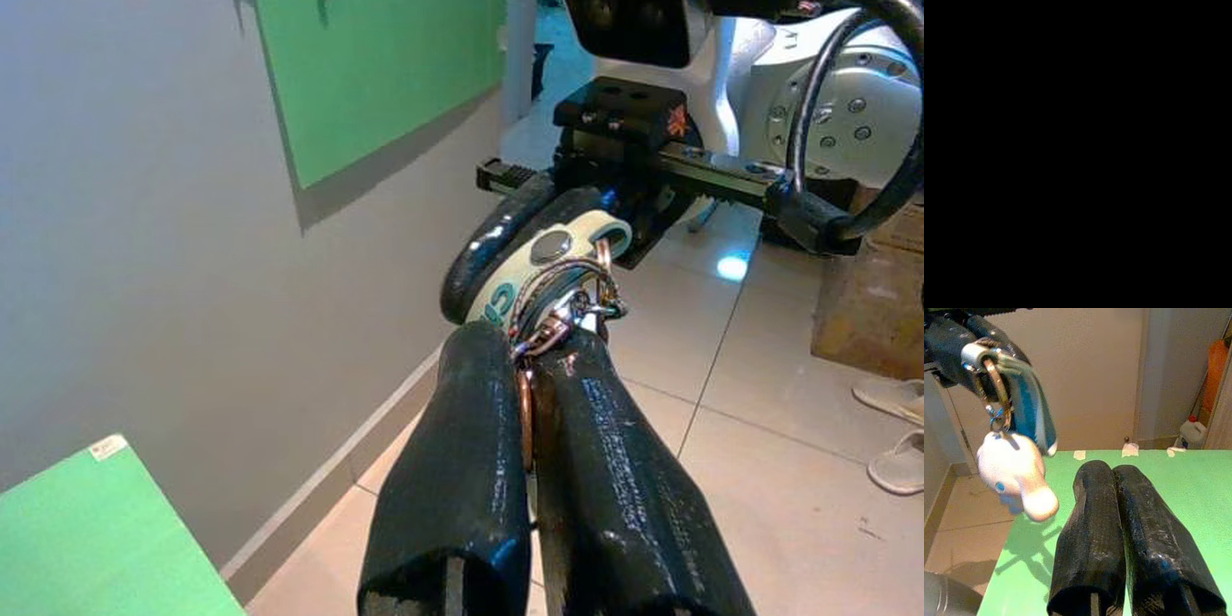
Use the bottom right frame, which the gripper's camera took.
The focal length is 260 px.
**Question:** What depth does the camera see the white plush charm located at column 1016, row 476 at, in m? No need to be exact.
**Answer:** The depth is 0.12 m.

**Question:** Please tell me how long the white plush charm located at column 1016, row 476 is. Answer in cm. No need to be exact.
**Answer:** 4 cm or so.

